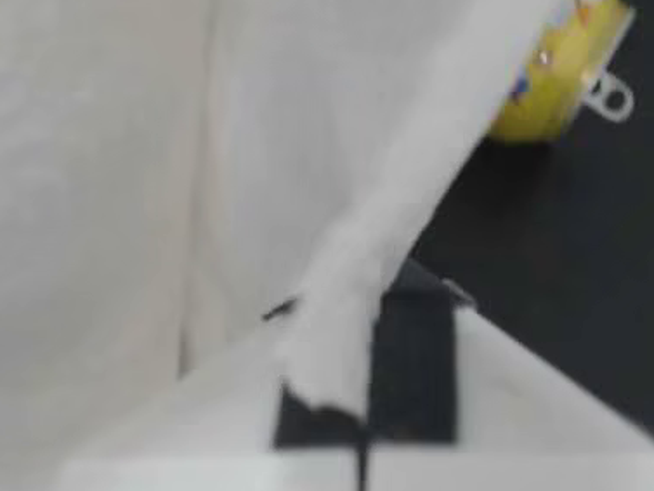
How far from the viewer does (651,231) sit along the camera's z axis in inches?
14.71

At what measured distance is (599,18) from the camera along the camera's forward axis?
1.194 ft

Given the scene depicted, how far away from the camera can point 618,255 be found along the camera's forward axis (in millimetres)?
365

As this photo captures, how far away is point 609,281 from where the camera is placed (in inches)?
14.09

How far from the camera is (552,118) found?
0.37m

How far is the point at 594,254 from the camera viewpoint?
36.4 centimetres
